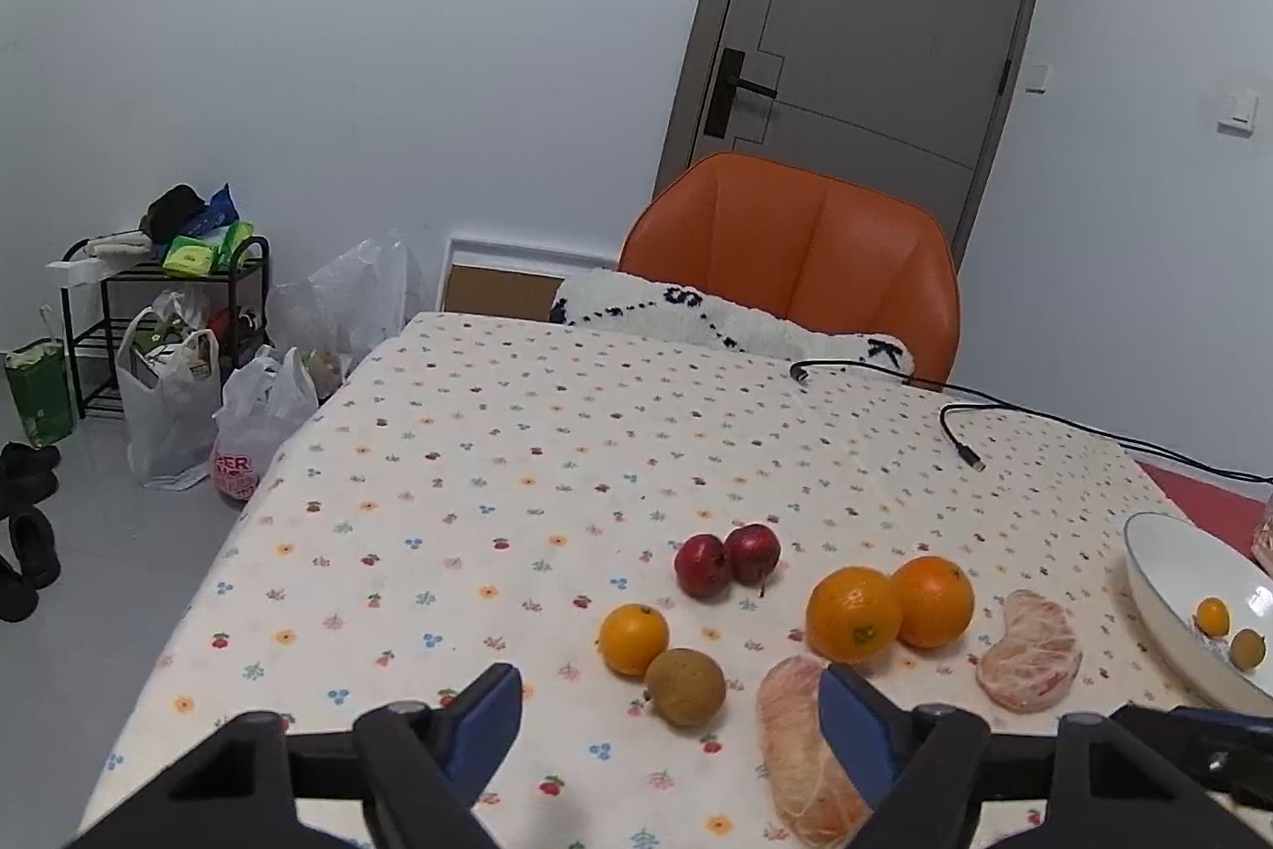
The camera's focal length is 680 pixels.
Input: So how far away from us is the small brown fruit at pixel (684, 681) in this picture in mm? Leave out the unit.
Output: 217
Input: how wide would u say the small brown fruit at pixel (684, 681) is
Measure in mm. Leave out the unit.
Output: 27
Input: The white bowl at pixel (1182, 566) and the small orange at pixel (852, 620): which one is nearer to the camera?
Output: small orange
